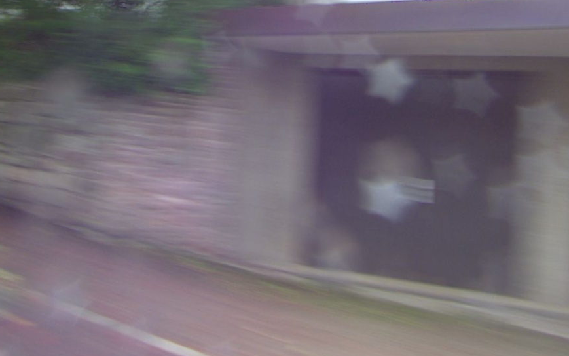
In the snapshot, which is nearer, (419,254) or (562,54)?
(562,54)

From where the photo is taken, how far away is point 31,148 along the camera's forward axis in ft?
24.6

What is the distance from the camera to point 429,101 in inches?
292

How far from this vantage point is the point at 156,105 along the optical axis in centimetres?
705

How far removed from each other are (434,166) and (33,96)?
4759mm

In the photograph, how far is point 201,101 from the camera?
728 cm

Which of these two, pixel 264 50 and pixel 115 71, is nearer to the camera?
pixel 115 71

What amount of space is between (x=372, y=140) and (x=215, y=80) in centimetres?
194

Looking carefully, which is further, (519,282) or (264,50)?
(264,50)

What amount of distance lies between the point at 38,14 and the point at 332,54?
3.58 m

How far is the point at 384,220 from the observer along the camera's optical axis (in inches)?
300

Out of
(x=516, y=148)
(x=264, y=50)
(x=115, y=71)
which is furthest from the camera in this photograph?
(x=264, y=50)

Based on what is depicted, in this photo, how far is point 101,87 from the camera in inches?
264

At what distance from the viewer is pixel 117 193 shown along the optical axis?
22.6 feet

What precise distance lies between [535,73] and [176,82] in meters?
3.95

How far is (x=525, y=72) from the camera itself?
23.4ft

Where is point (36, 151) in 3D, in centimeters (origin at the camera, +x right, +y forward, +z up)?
(-298, 747, 30)

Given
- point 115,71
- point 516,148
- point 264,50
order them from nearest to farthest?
point 115,71 → point 516,148 → point 264,50

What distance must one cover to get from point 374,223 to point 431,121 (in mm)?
1286

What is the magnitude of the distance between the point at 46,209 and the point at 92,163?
37.1 inches

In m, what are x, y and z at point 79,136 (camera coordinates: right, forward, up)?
(-2.31, 7.06, 0.44)

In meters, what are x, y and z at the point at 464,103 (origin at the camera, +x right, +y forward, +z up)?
(1.96, 7.33, 0.80)

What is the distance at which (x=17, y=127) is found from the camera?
25.3ft
